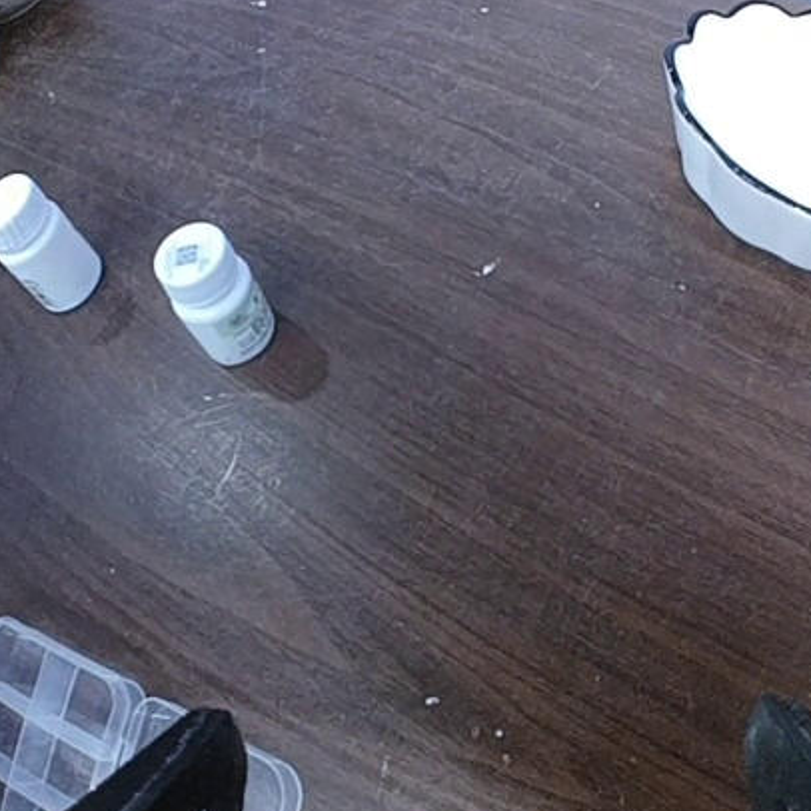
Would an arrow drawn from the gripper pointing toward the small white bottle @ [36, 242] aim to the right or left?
left
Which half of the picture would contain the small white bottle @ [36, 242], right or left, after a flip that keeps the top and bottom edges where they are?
right
